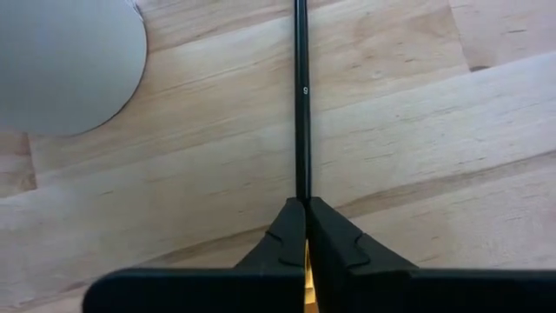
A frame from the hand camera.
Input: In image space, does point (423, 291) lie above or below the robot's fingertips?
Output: below
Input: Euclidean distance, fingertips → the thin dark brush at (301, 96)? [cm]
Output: 4.7 cm
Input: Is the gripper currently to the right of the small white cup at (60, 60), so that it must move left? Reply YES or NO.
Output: YES
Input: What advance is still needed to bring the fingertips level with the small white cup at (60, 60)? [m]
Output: 0.040 m
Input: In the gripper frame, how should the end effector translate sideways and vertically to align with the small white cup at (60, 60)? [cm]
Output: left: 11.3 cm, up: 5.4 cm
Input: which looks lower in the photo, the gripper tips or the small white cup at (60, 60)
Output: the gripper tips
